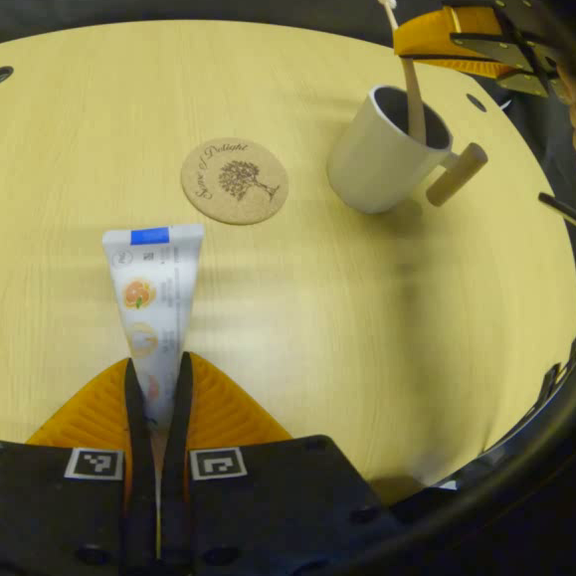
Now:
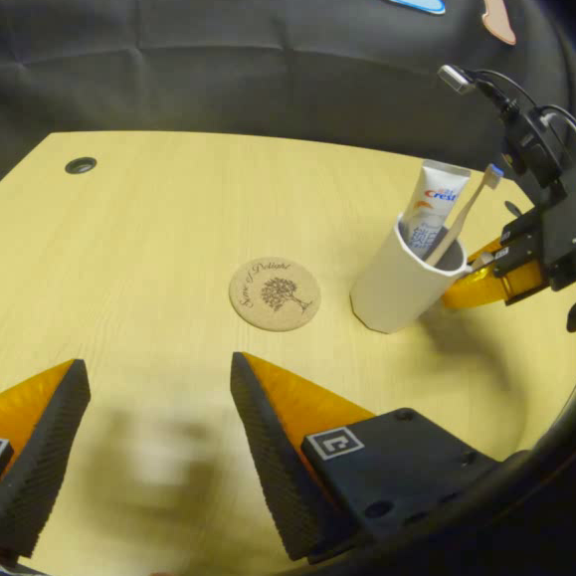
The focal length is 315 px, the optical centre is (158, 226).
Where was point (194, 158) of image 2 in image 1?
[122, 50]
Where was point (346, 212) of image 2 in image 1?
[300, 91]
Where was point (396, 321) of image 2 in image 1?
[383, 200]
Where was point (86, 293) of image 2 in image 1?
[20, 209]
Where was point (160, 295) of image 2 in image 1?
[104, 195]
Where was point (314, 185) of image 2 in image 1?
[260, 66]
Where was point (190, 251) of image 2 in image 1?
[130, 142]
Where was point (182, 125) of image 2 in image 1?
[106, 22]
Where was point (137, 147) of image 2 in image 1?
[58, 49]
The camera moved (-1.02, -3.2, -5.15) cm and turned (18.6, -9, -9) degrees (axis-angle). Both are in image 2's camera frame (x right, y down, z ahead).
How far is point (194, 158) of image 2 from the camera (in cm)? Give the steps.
Same point in image 1: (122, 50)
Lens distortion: too large to triangulate
Depth ≈ 65.2 cm
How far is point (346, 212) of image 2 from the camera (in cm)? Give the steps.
Same point in image 1: (300, 91)
Lens distortion: too large to triangulate
Depth ≈ 48.9 cm
